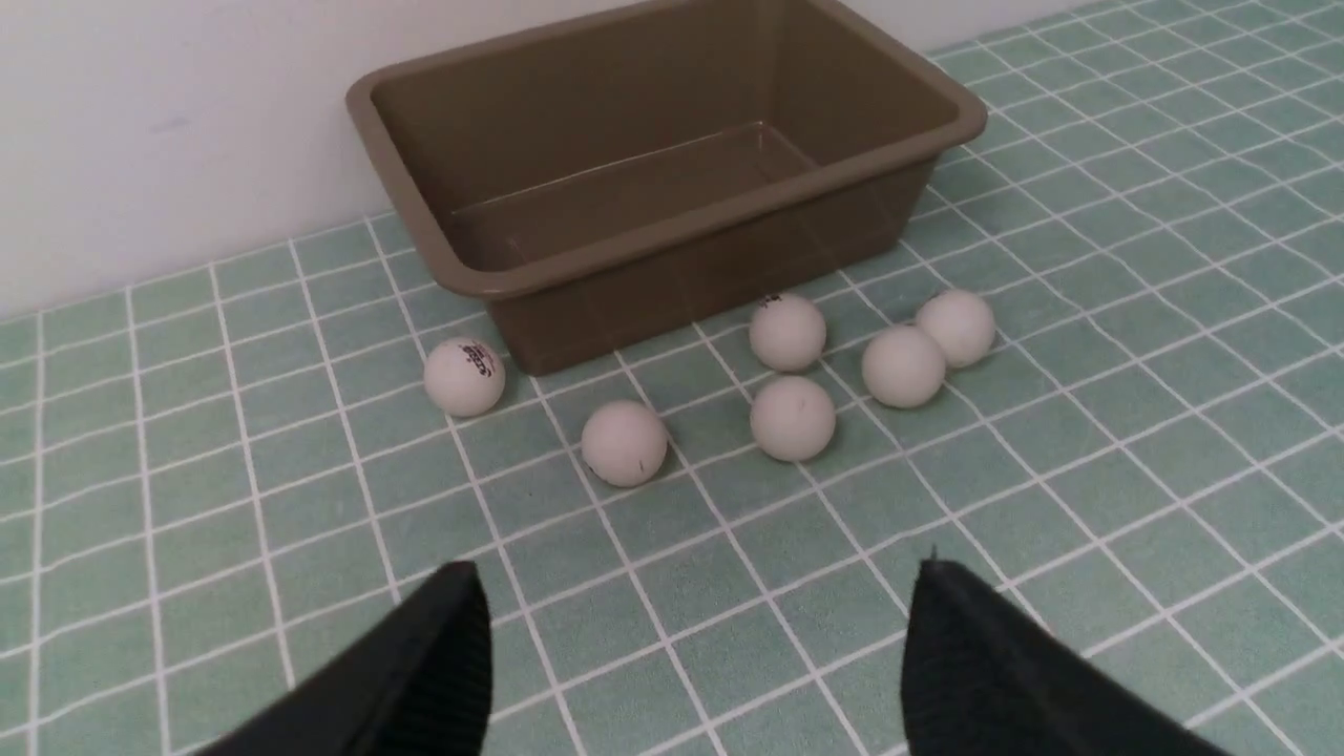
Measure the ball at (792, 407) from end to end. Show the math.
True span ≈ 4.0 cm
Edges: (792, 376), (792, 461)
Span in pixels = 461 - 376 = 85 px
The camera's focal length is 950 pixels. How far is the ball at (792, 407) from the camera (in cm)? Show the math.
Distance from the camera = focal length · true span / span in pixels = 950 · 4.0 / 85 = 44.7 cm
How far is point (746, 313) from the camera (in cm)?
53.7
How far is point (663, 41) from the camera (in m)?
0.61
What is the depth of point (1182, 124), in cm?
68.0
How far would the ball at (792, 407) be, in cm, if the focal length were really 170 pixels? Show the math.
Distance from the camera = focal length · true span / span in pixels = 170 · 4.0 / 85 = 8.0 cm
